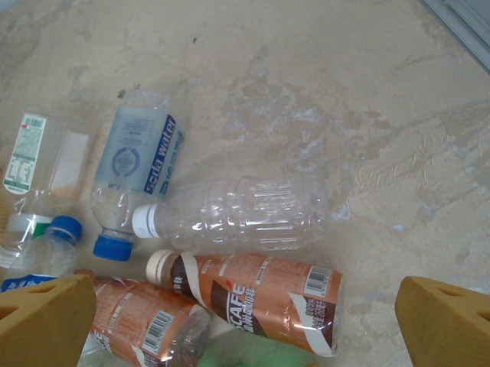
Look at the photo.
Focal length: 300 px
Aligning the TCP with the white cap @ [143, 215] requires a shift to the left.
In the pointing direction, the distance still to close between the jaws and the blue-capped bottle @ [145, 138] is 19 centimeters.
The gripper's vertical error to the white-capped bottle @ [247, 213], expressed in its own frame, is 5 centimeters down.
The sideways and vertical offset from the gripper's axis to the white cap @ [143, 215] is 9 centimeters left and 7 centimeters down.
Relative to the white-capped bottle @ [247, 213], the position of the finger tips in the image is lower.
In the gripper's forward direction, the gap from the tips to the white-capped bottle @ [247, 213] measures 12 centimeters.
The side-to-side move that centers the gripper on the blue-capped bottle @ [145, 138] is 9 centimeters left.
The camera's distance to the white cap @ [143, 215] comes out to 26 centimeters.
